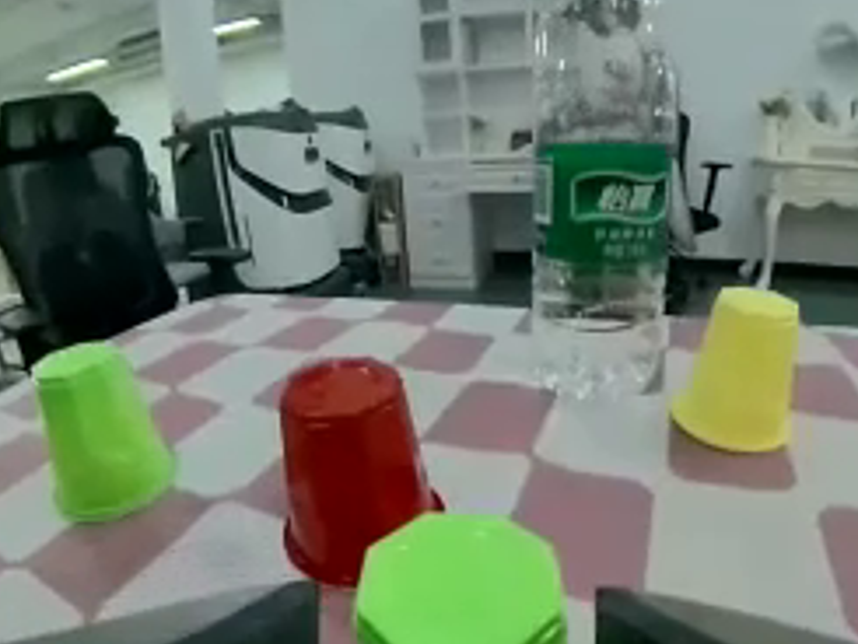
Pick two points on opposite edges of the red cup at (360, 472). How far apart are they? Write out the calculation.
Physical size ≈ 5.3 cm
Edge pixels: (285, 476), (421, 470)
Size in pixels = √((421 − 285)² + (476 − 470)²) = 136 px
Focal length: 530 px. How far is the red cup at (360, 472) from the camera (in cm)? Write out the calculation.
Distance from the camera = focal length × physical size ÷ size in pixels = 530 × 5.3 ÷ 136 = 20.7 cm
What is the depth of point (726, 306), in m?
0.275
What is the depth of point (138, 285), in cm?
145.3
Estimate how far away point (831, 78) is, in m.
2.531
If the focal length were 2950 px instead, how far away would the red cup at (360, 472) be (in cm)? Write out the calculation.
Distance from the camera = focal length × physical size ÷ size in pixels = 2950 × 5.3 ÷ 136 = 115.0 cm
